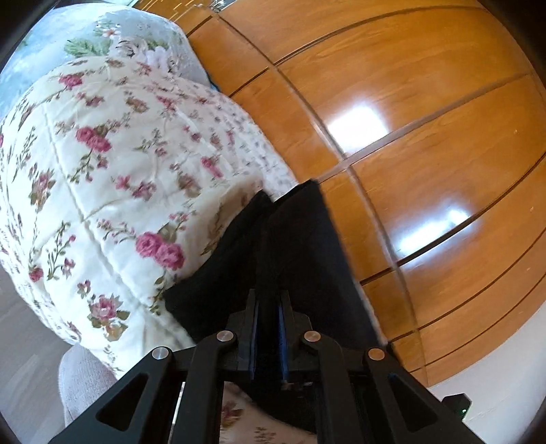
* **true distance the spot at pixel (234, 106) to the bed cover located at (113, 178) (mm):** 430
